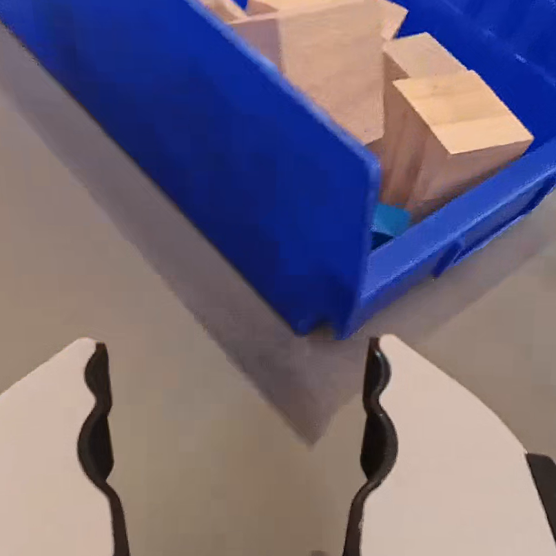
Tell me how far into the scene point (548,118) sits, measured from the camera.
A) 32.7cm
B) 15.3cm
A) 32.7cm

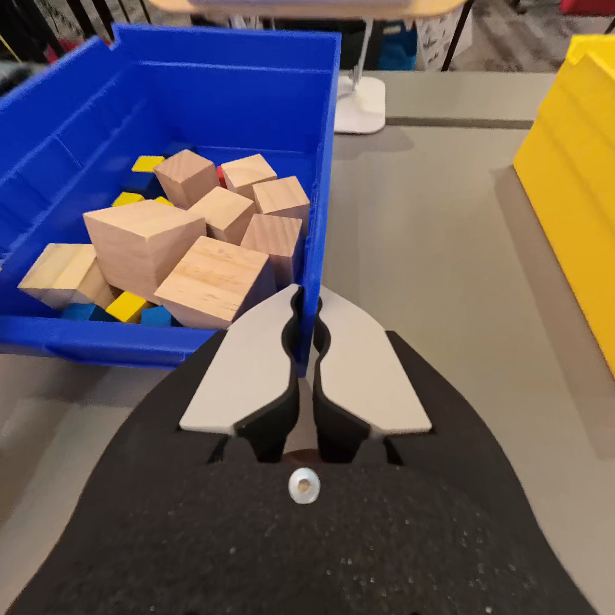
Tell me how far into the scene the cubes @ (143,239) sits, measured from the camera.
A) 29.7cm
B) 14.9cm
B) 14.9cm

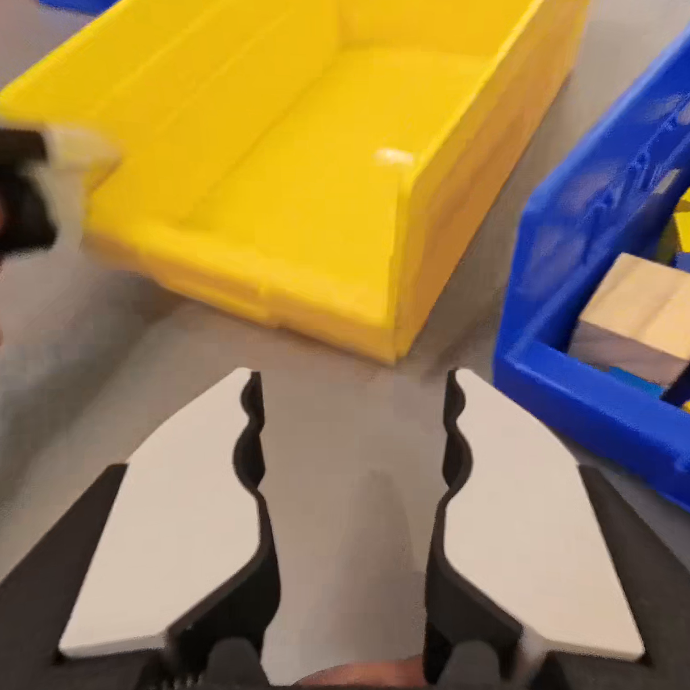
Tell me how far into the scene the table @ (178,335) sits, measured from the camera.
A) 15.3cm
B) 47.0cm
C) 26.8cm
C) 26.8cm

